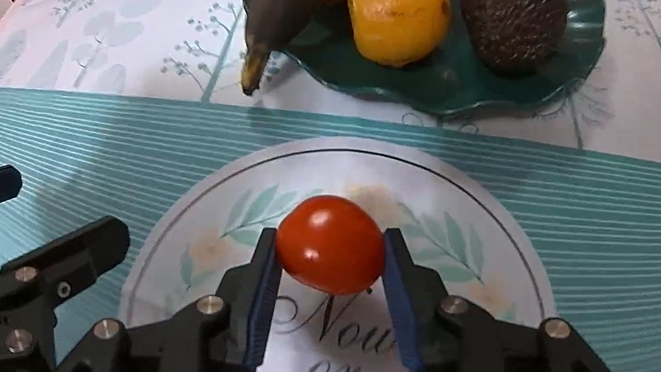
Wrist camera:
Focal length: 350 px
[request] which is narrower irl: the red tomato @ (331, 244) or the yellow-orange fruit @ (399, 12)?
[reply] the red tomato
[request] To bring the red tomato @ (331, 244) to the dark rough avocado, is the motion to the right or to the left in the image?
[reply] right
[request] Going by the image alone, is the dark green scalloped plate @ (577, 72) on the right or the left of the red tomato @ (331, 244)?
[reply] right
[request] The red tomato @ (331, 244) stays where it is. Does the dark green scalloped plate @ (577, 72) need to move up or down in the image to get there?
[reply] down
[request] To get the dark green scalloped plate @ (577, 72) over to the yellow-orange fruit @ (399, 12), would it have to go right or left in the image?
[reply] left
